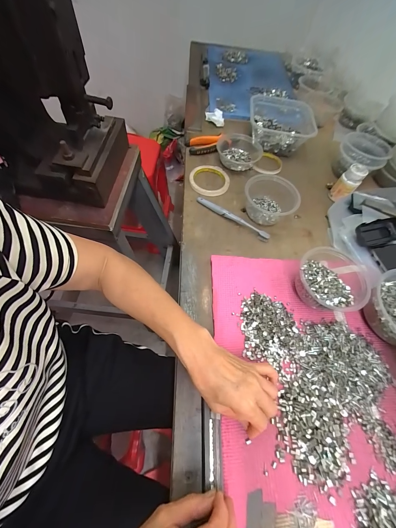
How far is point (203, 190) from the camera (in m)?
0.544
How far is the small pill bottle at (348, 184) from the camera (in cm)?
53.2
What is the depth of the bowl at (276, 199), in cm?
48.9
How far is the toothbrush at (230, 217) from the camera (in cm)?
49.4
